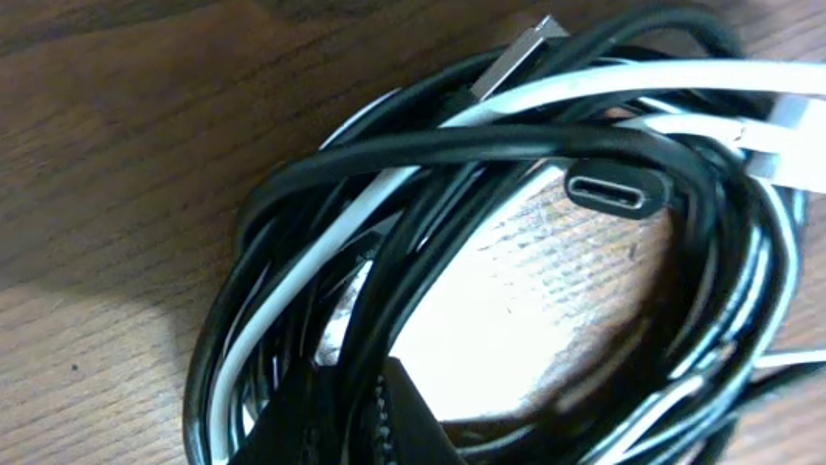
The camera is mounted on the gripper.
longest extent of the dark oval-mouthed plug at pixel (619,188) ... 0.015 meters
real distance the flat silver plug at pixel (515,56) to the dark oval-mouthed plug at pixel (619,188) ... 0.026 meters
